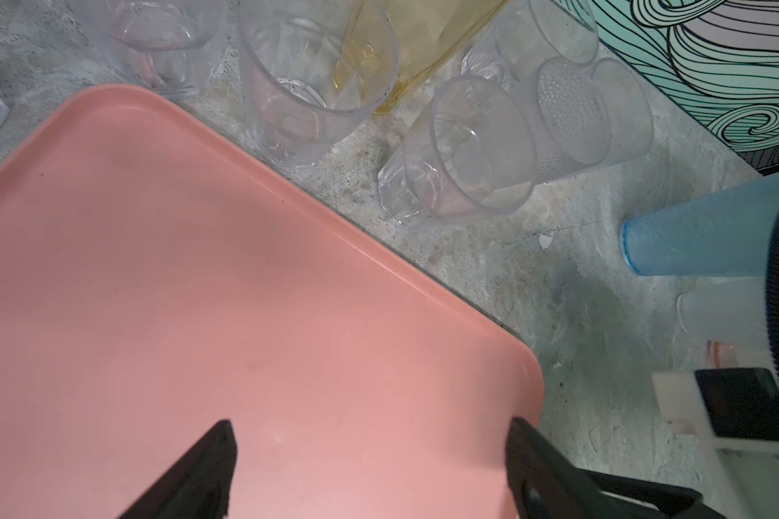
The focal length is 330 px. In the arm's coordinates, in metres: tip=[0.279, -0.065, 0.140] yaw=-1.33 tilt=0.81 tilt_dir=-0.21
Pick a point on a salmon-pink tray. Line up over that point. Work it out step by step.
Salmon-pink tray: pixel (138, 294)
Spot straight below the gripper: (285, 372)
Offset right in the image ≈ -0.085 m
Offset up in the image ≈ 0.044 m
Image right, in the arm's axes = (cos(yaw), sin(yaw)) = (cos(-1.33), sin(-1.33)) = (0.238, -0.971)
Image up, in the arm's axes = (-sin(yaw), cos(yaw)) = (0.971, 0.238)
Move = offset right * image right + offset up * image up = -0.085 * (0.238, -0.971) + 0.044 * (0.971, 0.238) = (0.022, 0.093) m
New position = tip + move = (0.279, -0.065) + (0.022, 0.093) = (0.301, 0.028) m
Distance to move = sqrt(0.022^2 + 0.093^2) = 0.096 m
Lined up before moving (within 0.02 m)? 0.096 >= 0.02, so no
